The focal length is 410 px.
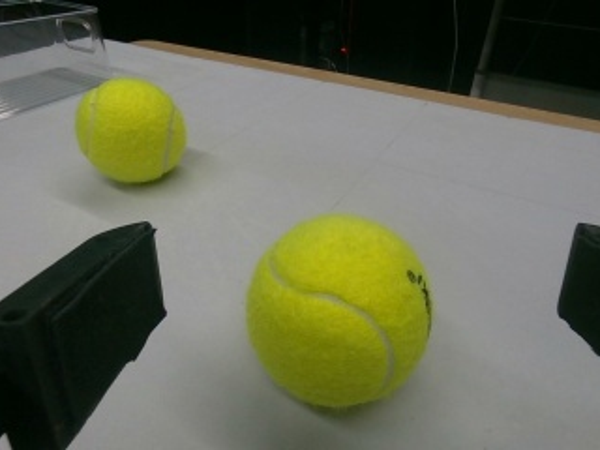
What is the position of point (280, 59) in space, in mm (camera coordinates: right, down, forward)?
(-73, -631, 1556)

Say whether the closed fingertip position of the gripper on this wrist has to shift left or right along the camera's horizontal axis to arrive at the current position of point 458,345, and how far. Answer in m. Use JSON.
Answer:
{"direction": "right", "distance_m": 0.052}

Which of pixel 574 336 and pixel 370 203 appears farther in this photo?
pixel 370 203

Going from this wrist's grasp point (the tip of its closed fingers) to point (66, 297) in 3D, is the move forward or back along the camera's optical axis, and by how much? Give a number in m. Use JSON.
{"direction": "back", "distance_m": 0.048}

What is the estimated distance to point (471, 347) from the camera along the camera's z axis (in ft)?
0.558

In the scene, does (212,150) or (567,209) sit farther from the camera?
(212,150)

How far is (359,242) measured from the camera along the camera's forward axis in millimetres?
126

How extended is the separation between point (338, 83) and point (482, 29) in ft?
3.913

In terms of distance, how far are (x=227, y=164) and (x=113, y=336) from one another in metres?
0.238

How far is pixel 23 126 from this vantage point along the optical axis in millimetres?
356

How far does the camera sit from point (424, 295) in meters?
0.128

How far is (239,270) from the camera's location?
0.210m

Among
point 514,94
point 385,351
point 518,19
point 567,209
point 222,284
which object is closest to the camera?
point 385,351

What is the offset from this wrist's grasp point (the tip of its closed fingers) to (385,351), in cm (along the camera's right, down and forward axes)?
(0.9, 3.1, 0.6)

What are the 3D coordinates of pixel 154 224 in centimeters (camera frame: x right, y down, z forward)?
(-8.4, 0.0, 24.3)

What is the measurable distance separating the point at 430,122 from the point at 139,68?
0.348 metres

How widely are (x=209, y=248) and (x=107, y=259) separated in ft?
0.501

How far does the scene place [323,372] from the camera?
0.392 ft

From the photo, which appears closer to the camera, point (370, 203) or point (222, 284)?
point (222, 284)

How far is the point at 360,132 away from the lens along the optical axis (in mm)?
346

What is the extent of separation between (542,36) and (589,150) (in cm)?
127.1

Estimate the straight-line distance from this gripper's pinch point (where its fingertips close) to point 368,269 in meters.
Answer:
0.011

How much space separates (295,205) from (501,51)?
1465 mm

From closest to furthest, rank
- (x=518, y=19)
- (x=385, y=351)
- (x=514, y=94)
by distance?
(x=385, y=351) → (x=518, y=19) → (x=514, y=94)

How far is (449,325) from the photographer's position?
0.591 feet

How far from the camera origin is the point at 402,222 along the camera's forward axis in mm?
243

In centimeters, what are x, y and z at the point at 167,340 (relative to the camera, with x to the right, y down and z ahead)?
(-5.5, 4.9, 17.5)
